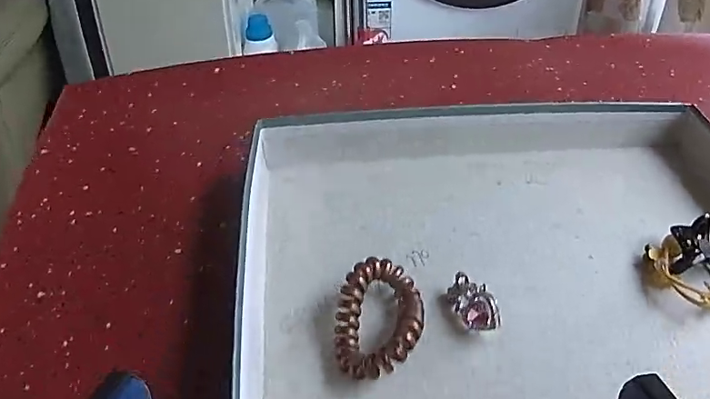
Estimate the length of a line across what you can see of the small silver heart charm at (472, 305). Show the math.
True span ≈ 2.9 cm
Edges: (453, 282), (492, 330)
Span in pixels = sqrt((492 - 453)^2 + (330 - 282)^2) = 62 px
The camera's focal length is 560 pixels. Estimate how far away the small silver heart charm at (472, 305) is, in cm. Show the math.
Depth = focal length * true span / span in pixels = 560 * 2.9 / 62 = 26.2 cm
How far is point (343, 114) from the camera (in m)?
0.320
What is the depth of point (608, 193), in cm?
32.1
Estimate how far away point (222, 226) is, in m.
0.305
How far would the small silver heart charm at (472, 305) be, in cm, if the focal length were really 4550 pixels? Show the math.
Depth = focal length * true span / span in pixels = 4550 * 2.9 / 62 = 212.8 cm
